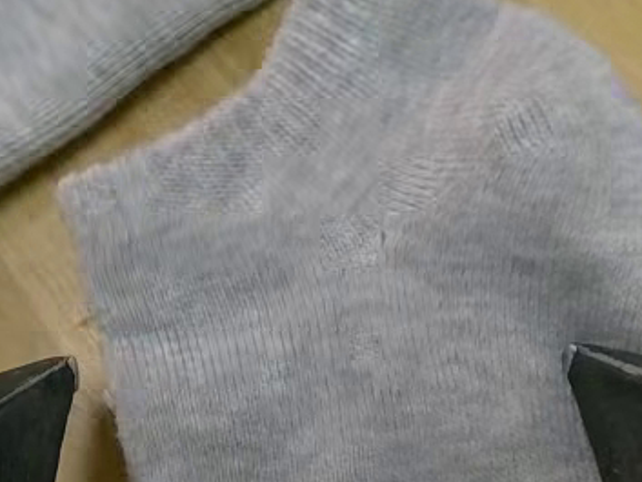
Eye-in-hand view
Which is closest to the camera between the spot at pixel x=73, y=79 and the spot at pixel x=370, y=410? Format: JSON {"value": "spot at pixel x=370, y=410"}
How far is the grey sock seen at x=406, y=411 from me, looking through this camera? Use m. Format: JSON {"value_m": 0.099}
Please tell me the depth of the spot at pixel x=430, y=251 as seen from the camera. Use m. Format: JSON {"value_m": 0.107}
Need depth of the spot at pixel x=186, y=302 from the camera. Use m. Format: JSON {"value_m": 0.104}
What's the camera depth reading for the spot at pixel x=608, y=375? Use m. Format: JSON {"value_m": 0.092}
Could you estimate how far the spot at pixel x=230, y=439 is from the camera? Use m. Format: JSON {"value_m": 0.097}
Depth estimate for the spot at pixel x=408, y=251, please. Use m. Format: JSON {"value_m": 0.106}
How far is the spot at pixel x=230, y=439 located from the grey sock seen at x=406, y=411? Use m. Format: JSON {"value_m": 0.025}
